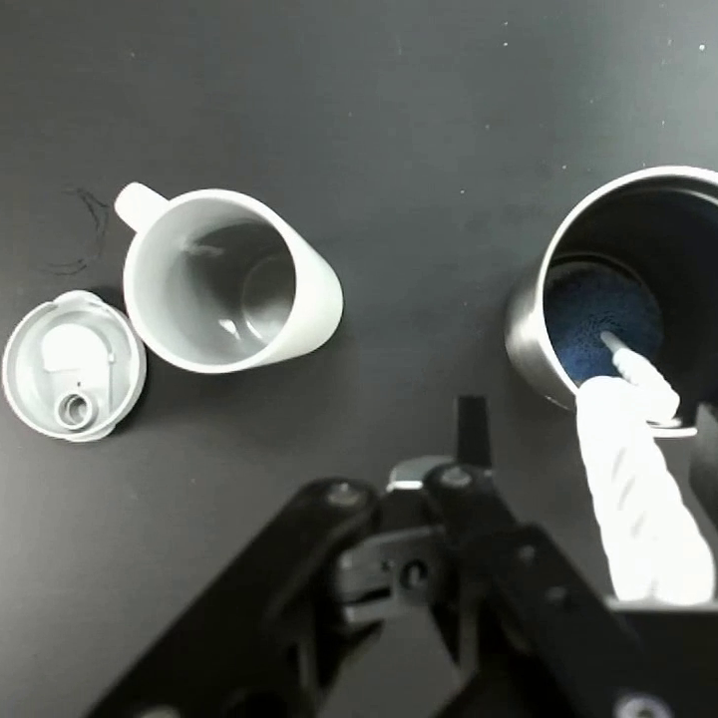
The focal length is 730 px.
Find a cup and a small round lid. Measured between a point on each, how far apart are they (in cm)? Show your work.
Cup: pixel (231, 287), depth ≈ 44.5 cm
Small round lid: pixel (72, 352), depth ≈ 46.0 cm
Offset across the image ≈ 11.2 cm
Depth offset = 46.0 - 44.5 = 1.5 cm
Straight-line distance = √(offset across the image² + depth offset²) = √(11.2² + 1.5²) = 11.3 cm
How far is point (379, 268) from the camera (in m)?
0.465
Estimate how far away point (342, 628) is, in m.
0.117
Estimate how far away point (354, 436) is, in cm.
46.8
